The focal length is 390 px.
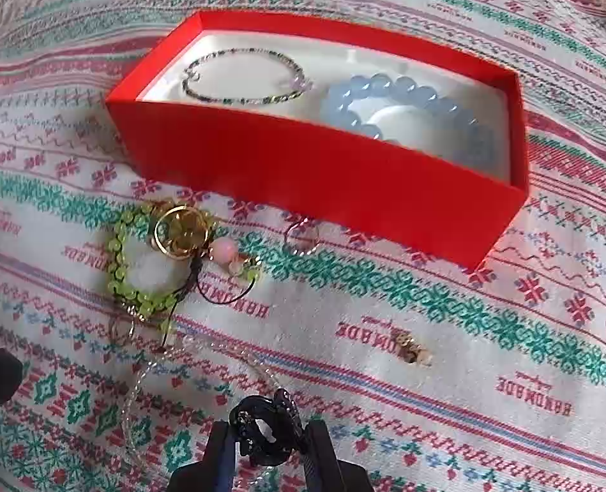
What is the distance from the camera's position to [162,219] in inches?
7.25

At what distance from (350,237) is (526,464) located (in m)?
0.127

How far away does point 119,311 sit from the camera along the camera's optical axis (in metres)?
0.161

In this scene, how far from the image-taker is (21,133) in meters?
0.215

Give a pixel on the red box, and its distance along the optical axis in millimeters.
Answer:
[333, 184], 162 millimeters

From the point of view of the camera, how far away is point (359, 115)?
0.561ft

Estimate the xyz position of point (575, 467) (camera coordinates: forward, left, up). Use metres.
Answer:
(0.121, -0.123, -0.086)

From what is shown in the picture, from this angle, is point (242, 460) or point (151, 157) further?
point (151, 157)

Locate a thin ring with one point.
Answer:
[301, 237]

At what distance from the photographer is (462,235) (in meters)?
0.157

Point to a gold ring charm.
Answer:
[182,232]

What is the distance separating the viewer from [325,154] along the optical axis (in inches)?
5.84

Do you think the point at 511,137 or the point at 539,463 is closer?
the point at 539,463

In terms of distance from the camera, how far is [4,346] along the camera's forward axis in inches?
5.75

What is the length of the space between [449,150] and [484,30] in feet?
0.727

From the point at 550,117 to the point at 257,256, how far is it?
215 mm

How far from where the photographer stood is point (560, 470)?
121mm

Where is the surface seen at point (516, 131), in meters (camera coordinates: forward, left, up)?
(0.153, -0.094, 0.056)

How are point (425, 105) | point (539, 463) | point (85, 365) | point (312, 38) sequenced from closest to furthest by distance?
1. point (539, 463)
2. point (85, 365)
3. point (425, 105)
4. point (312, 38)

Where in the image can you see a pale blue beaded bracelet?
(403, 115)

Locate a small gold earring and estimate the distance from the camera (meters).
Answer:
[409, 344], 0.151 meters

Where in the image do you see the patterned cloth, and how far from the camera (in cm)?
(555, 331), 15.3 cm

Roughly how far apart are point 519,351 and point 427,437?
0.058 metres
